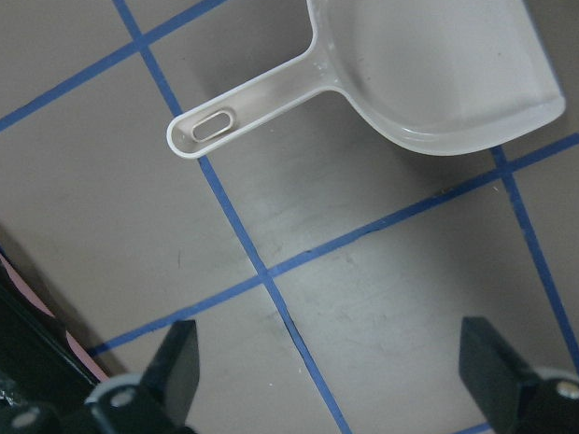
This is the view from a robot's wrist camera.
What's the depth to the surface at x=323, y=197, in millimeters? Roughly 399 mm.
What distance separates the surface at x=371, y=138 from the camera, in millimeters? Roughly 383 mm from the viewpoint.
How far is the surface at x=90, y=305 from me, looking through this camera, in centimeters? 45.0 cm, roughly.
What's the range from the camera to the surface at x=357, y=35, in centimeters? The camera is 36.0 cm from the surface at x=357, y=35.
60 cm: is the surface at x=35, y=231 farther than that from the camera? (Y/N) N.
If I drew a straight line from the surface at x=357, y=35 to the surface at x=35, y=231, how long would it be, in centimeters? Straight line: 35.6 cm.
